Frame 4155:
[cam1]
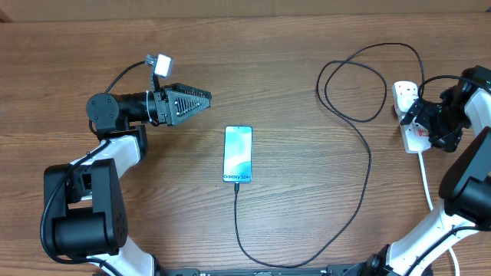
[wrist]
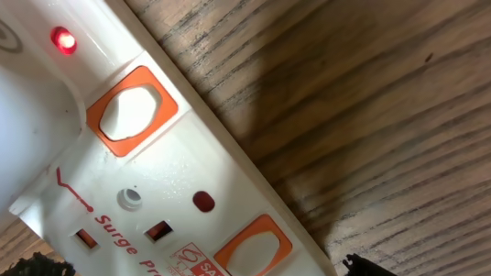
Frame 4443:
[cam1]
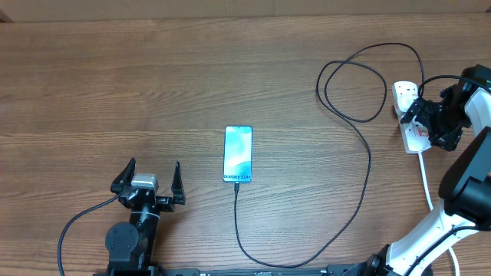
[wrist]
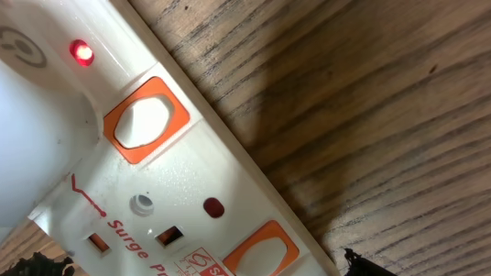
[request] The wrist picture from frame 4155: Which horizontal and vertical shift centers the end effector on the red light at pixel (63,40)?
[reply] 1.4 in to the left, 2.7 in up
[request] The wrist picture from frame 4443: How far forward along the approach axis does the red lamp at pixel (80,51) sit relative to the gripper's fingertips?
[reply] 0.3 in
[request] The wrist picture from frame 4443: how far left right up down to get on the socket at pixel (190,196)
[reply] 0.2 in to the left, 1.1 in up
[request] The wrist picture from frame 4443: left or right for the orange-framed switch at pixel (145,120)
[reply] Left
